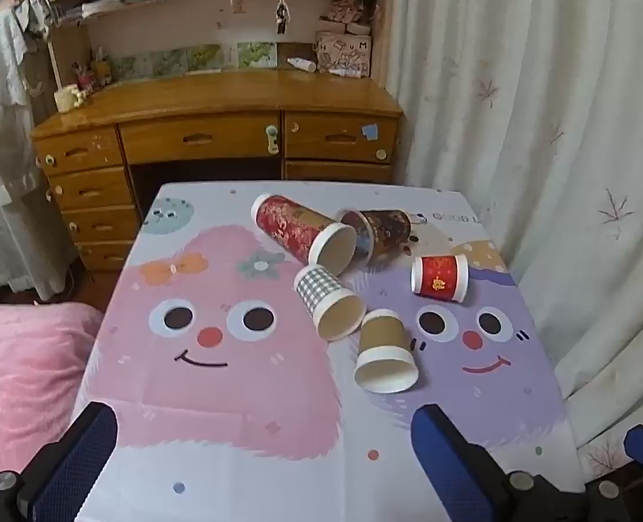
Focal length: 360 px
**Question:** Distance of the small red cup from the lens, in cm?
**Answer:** 52.9 centimetres

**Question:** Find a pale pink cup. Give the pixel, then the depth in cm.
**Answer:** I don't see a pale pink cup.

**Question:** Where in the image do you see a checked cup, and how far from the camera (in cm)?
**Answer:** <328, 303>, 44.7 centimetres

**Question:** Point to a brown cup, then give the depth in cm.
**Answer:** <385, 351>, 40.3 centimetres

